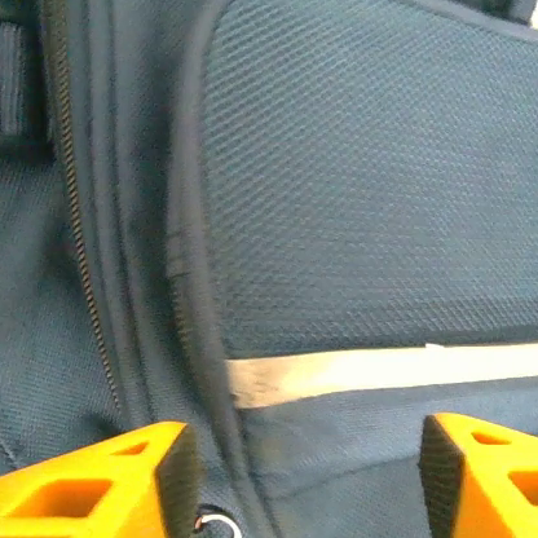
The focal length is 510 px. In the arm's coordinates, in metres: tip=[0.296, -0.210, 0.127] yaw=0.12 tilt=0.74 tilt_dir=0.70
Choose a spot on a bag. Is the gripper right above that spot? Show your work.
Bag: at (312, 161)
Spot straight below the gripper: (248, 406)
Gap right in the picture ~ 0.021 m
Gap up in the picture ~ 0.055 m
Picture right, in the arm's axes = (cos(yaw), sin(yaw)) = (cos(0.12), sin(0.12)) = (0.993, 0.120)
Picture up, in the arm's axes = (-sin(yaw), cos(yaw)) = (-0.120, 0.993)
Move = gap right * picture right + gap up * picture up = 0.021 * (0.993, 0.120) + 0.055 * (-0.120, 0.993) = (0.014, 0.057) m
Goal = tip + move = (0.296, -0.210) + (0.014, 0.057) = (0.310, -0.153) m
Distance to move = sqrt(0.014**2 + 0.057**2) = 0.059 m
Lined up (within 0.02 m)? 0.059 >= 0.02, so no
